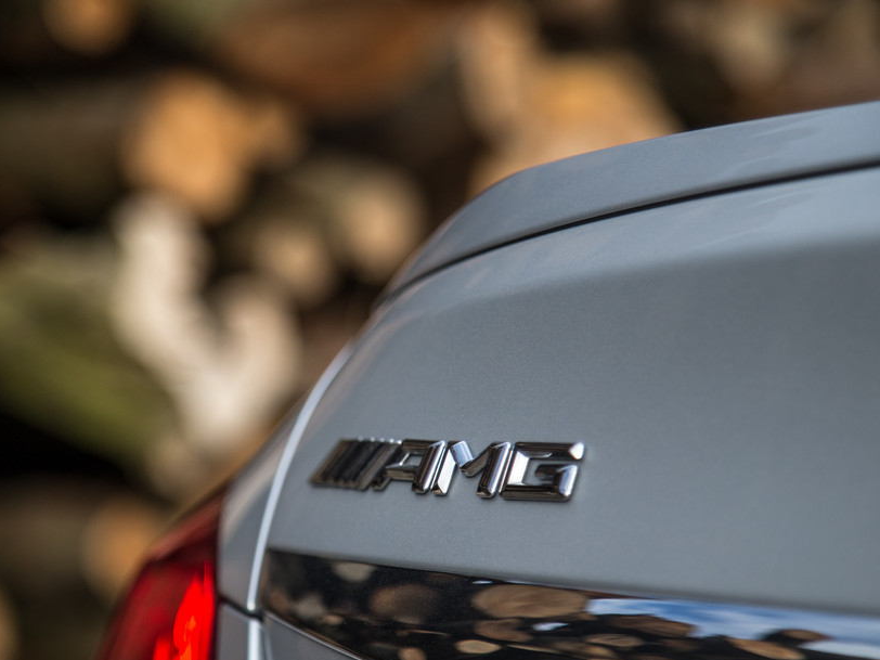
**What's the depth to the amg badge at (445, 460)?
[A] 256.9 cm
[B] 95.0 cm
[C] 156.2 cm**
B

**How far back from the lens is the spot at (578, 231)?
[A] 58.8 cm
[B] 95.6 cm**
B

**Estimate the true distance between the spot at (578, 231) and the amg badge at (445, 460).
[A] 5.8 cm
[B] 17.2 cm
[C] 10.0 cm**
B

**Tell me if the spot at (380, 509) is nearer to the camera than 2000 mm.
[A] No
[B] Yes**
B

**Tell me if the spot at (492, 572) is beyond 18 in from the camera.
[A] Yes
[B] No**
A

